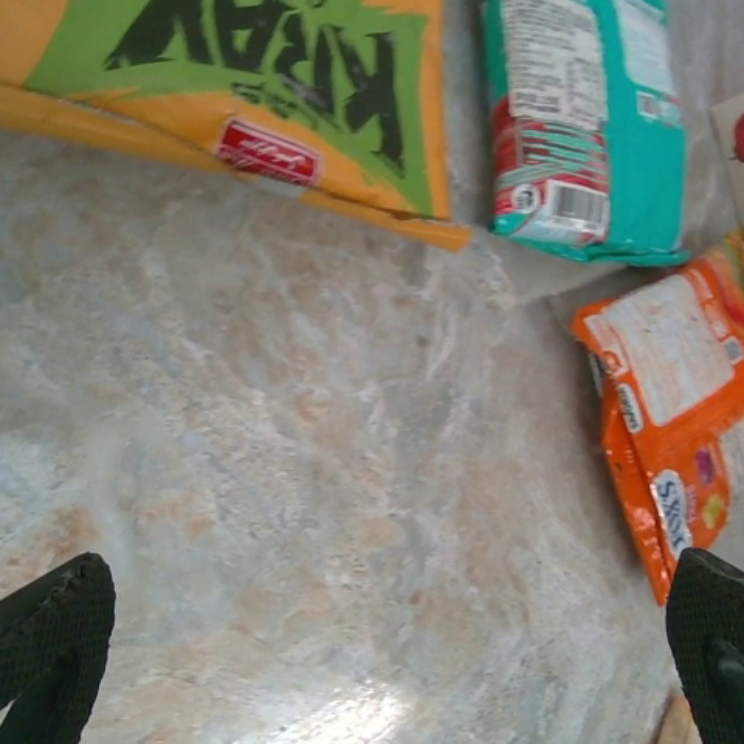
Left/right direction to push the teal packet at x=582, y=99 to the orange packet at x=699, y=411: right.
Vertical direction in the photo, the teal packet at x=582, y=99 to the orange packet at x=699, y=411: down.
